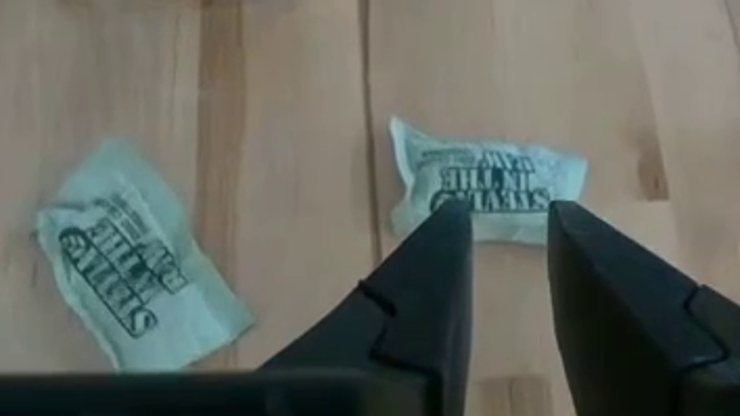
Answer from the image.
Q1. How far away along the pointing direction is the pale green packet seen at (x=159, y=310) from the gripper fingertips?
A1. 3.6 cm

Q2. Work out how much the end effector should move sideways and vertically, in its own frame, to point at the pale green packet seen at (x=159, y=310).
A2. 8.0 cm left, 4.0 cm down

